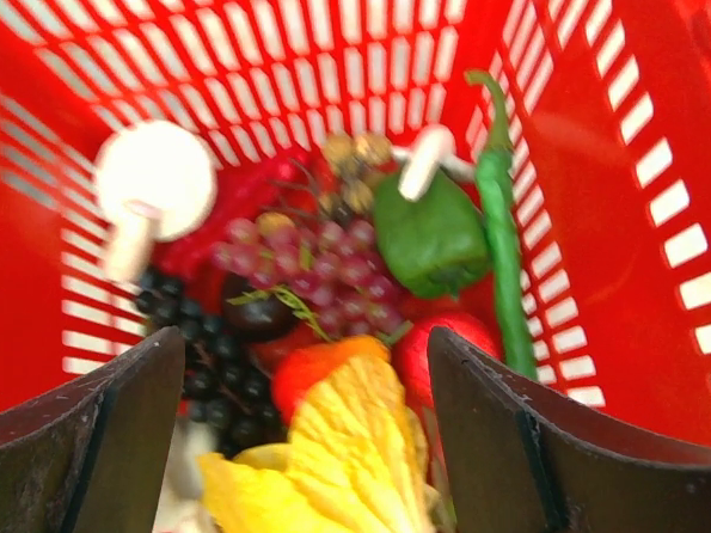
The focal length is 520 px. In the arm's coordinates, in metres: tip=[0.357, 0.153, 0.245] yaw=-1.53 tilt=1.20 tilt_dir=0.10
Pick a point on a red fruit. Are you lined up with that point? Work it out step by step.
Red fruit: pixel (412, 368)
Spot straight below the gripper: (346, 382)
Gap right in the image ~ 0.037 m
Gap up in the image ~ 0.012 m
Image right, in the arm's axes = (cos(yaw), sin(yaw)) = (cos(-1.53), sin(-1.53)) = (0.041, -0.999)
Image up, in the arm's axes = (-sin(yaw), cos(yaw)) = (0.999, 0.041)
Move = gap right * image right + gap up * image up = 0.037 * (0.041, -0.999) + 0.012 * (0.999, 0.041) = (0.014, -0.036) m
Target = tip + move = (0.357, 0.153) + (0.014, -0.036) = (0.371, 0.117) m
Length of the move = sqrt(0.014**2 + (-0.036)**2) = 0.039 m
Lined up (within 0.02 m)? 0.039 >= 0.02, so no
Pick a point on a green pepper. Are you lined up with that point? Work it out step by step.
Green pepper: pixel (429, 230)
Spot straight below the gripper: (346, 382)
Gap right in the image ~ 0.051 m
Gap up in the image ~ 0.091 m
Image right, in the arm's axes = (cos(yaw), sin(yaw)) = (cos(-1.53), sin(-1.53)) = (0.041, -0.999)
Image up, in the arm's axes = (-sin(yaw), cos(yaw)) = (0.999, 0.041)
Move = gap right * image right + gap up * image up = 0.051 * (0.041, -0.999) + 0.091 * (0.999, 0.041) = (0.093, -0.047) m
Target = tip + move = (0.357, 0.153) + (0.093, -0.047) = (0.450, 0.106) m
Length of the move = sqrt(0.093**2 + (-0.047)**2) = 0.104 m
Lined up (within 0.02 m)? 0.104 >= 0.02, so no
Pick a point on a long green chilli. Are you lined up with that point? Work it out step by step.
Long green chilli: pixel (492, 179)
Spot straight below the gripper: (346, 382)
Gap right in the image ~ 0.087 m
Gap up in the image ~ 0.113 m
Image right, in the arm's axes = (cos(yaw), sin(yaw)) = (cos(-1.53), sin(-1.53)) = (0.041, -0.999)
Image up, in the arm's axes = (-sin(yaw), cos(yaw)) = (0.999, 0.041)
Move = gap right * image right + gap up * image up = 0.087 * (0.041, -0.999) + 0.113 * (0.999, 0.041) = (0.116, -0.082) m
Target = tip + move = (0.357, 0.153) + (0.116, -0.082) = (0.473, 0.071) m
Length of the move = sqrt(0.116**2 + (-0.082)**2) = 0.142 m
Lined up (within 0.02 m)? 0.142 >= 0.02, so no
